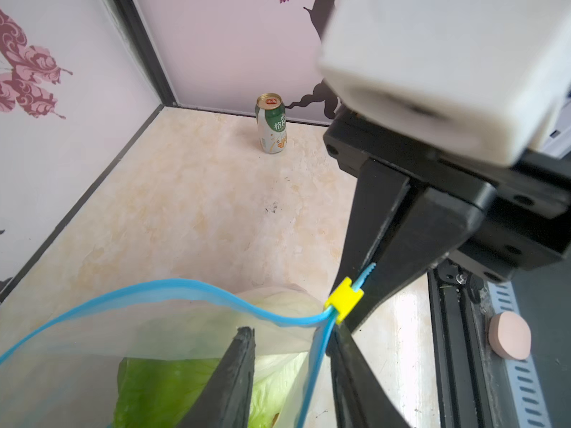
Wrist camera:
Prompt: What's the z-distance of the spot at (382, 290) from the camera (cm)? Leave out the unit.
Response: 9.6

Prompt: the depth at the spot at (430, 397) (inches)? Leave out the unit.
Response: 12.8

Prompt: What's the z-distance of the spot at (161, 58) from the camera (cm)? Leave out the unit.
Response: 65.9

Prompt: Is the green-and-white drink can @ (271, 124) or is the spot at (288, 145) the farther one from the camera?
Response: spot at (288, 145)

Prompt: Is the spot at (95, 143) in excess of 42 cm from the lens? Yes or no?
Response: Yes.

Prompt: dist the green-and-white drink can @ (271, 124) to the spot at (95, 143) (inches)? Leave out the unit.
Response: 17.0

